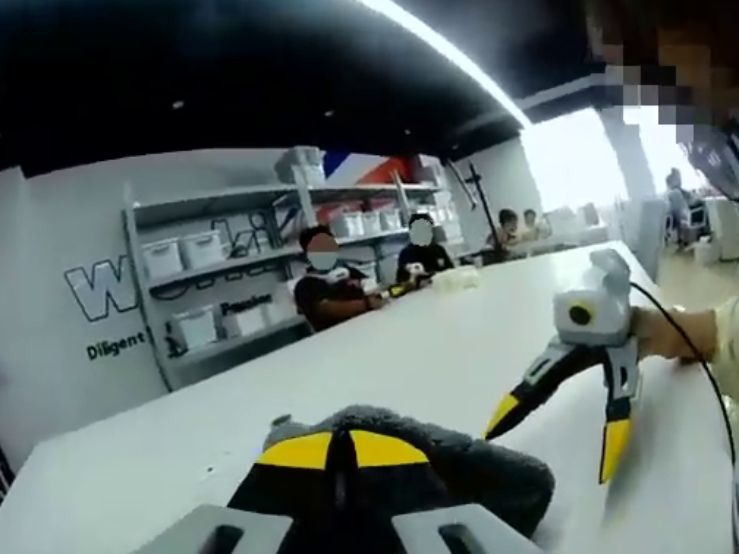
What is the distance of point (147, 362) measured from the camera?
6.378 feet

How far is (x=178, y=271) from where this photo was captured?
1789 millimetres

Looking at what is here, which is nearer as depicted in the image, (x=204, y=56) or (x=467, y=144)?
(x=204, y=56)

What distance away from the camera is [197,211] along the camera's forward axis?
2.296 meters

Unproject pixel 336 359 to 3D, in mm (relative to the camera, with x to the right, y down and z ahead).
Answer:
(-85, 217, 792)

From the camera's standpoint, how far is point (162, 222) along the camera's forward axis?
215.2cm

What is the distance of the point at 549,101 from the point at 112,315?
6.563 meters

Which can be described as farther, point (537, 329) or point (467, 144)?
point (467, 144)

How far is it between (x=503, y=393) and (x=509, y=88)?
4.697m

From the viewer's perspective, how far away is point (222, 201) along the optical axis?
7.546 feet

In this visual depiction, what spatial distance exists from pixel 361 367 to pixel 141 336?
221.2cm

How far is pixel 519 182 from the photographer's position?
16.420 ft

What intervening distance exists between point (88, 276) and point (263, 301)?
65.75 inches

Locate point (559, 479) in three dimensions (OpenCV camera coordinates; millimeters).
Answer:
(176, 174, 194)

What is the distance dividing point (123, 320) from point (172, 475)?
2.247 metres

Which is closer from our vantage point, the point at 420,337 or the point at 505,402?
the point at 505,402

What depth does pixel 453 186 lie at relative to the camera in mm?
5426

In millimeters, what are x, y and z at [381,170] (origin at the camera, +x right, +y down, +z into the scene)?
(215, -1647, 4636)

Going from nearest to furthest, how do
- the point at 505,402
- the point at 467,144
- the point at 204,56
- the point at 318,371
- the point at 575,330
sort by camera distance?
the point at 575,330 → the point at 505,402 → the point at 318,371 → the point at 204,56 → the point at 467,144

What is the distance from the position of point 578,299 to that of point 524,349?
32.2 centimetres

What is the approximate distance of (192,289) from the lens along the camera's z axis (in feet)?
7.772

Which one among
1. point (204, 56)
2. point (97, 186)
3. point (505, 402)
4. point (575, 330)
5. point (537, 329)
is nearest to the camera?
point (575, 330)

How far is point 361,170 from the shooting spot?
432.3 centimetres
